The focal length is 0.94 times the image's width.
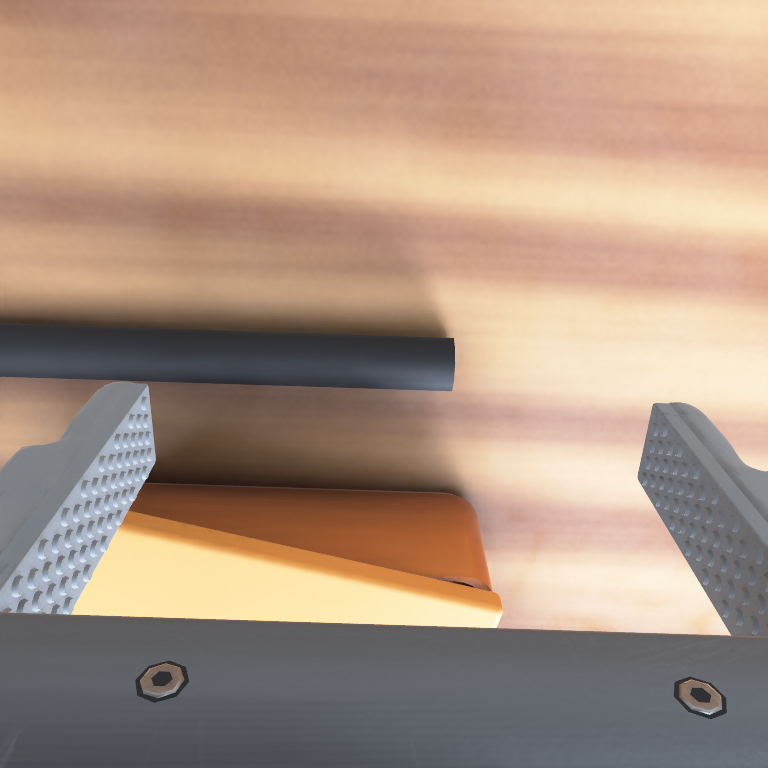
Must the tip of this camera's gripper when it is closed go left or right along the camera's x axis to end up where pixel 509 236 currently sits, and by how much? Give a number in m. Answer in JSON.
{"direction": "right", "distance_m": 0.032}

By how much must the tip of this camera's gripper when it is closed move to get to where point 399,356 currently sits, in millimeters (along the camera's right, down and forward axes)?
(1, -18, 39)

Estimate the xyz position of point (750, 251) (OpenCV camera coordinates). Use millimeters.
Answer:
(104, -37, 205)

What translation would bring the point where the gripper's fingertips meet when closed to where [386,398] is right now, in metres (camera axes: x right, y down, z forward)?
(-0.003, -0.006, 0.060)

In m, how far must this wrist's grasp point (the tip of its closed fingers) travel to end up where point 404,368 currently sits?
0.042

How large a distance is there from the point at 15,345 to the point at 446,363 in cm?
12.0

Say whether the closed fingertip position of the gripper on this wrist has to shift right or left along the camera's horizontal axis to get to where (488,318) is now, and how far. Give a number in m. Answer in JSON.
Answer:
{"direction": "right", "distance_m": 0.027}

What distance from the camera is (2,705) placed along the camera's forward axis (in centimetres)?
6.4

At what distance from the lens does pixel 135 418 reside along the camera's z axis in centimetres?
14.8

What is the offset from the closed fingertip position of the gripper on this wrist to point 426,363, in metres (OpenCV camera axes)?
(0.008, -0.017, 0.039)

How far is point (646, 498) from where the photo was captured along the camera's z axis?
0.784ft

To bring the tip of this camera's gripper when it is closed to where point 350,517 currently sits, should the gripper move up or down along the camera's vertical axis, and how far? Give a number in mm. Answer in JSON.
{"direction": "down", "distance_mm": 30}

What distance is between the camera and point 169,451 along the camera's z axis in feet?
0.760

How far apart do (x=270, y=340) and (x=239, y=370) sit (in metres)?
0.012

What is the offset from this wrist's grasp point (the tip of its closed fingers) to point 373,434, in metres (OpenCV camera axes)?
(-0.007, 0.005, 0.066)

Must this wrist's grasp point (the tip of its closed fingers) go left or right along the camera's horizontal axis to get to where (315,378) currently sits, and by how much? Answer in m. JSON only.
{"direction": "left", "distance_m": 0.023}

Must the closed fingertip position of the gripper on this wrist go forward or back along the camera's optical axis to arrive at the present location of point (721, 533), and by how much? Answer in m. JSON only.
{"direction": "back", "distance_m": 0.036}

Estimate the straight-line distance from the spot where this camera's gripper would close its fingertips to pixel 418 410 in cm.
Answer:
6.3

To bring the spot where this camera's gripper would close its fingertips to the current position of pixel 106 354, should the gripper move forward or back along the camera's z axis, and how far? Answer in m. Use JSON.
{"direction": "forward", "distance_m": 0.038}
